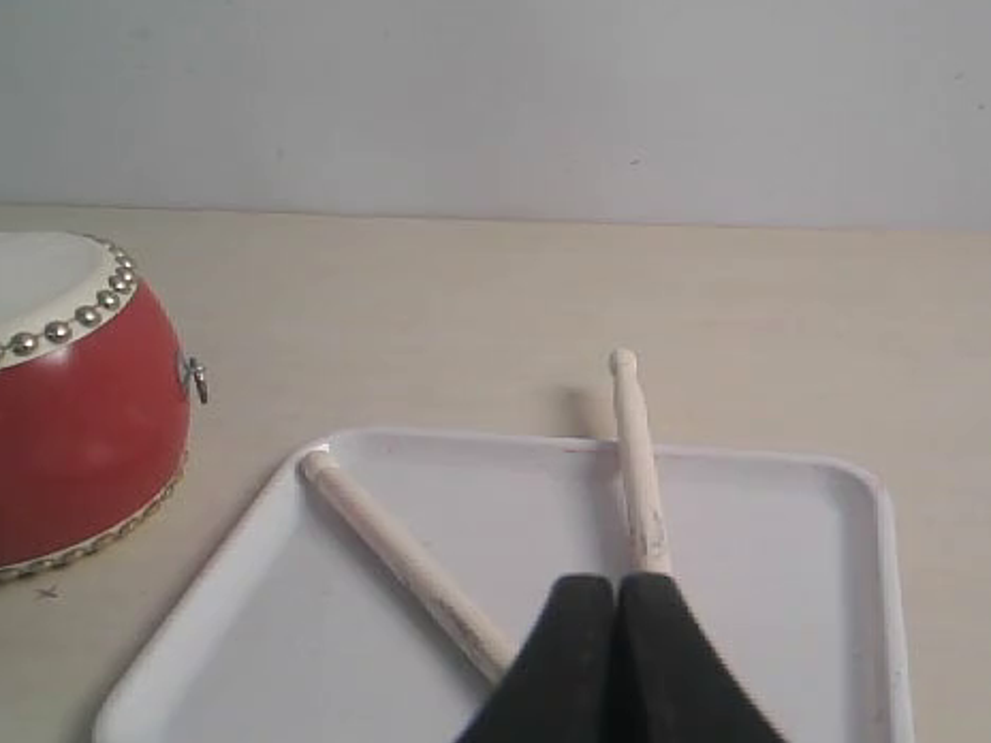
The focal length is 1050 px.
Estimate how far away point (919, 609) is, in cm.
38.1
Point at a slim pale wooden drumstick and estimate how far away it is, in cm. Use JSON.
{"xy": [379, 528], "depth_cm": 42.9}
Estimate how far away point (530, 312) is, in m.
0.587
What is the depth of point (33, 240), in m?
0.408
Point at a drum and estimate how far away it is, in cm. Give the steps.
Pixel: (65, 381)
Endpoints: (67, 233), (67, 562)
Apparent size = 562 - 233 = 329 px
True size ≈ 12.5 cm
Distance = focal length · true size / apparent size = 1050 · 12.5 / 329 = 39.9 cm
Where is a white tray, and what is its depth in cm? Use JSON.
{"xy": [297, 688], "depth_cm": 36.5}
